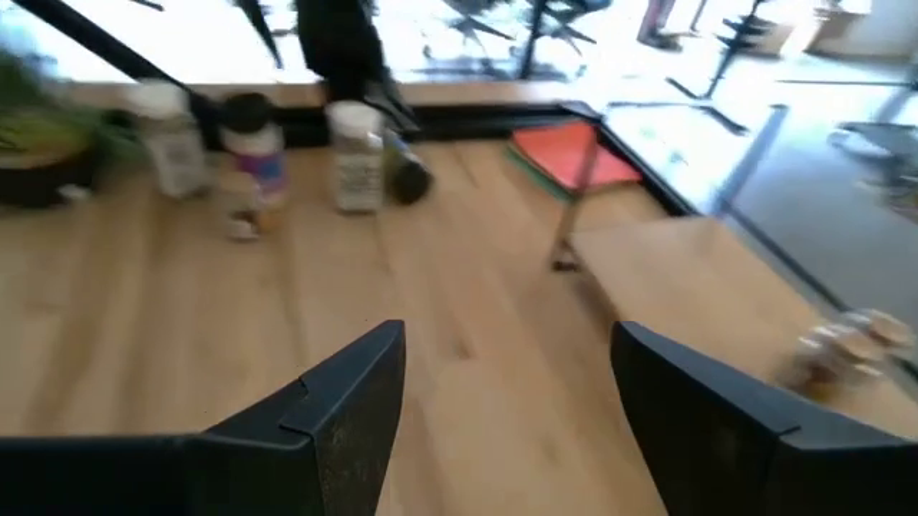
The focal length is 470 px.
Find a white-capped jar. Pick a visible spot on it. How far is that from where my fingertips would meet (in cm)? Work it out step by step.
Where the fingertips would meet: at (512, 338), depth ~ 10.9 cm
White-capped jar: at (158, 99), depth ~ 41.1 cm
Ahead = object depth - fingertip depth = 41.1 - 10.9 = 30.2 cm
Right of the fingertips ~ -28.7 cm
Down from the fingertips ~ -16.1 cm
Total distance = sqrt(ahead**2 + right**2 + down**2) = sqrt(30.2**2 + (-28.7)**2 + (-16.1)**2) = 44.7 cm
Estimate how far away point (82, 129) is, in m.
0.43
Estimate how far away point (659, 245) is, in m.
0.46
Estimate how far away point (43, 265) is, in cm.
38.8
